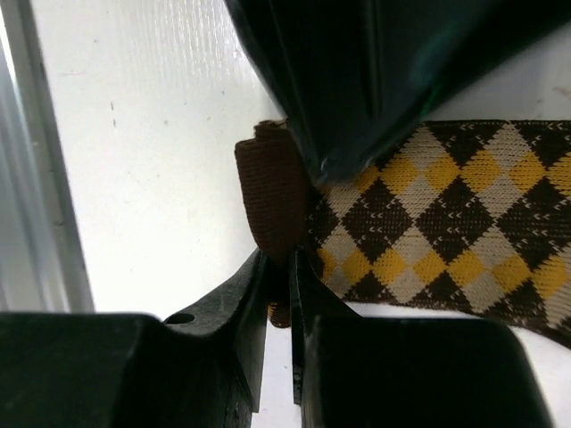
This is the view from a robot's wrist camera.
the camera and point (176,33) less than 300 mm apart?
yep
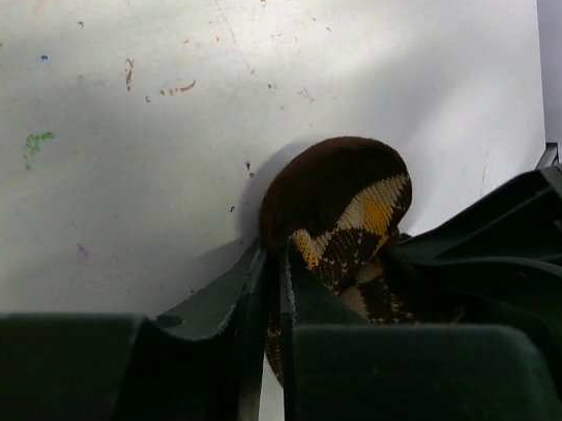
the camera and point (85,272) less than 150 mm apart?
yep
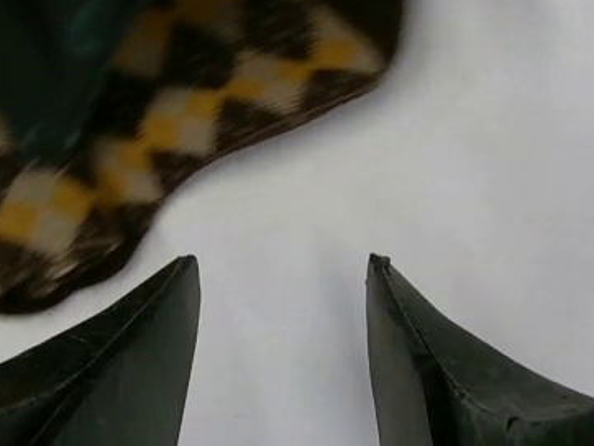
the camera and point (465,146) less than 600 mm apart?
yep
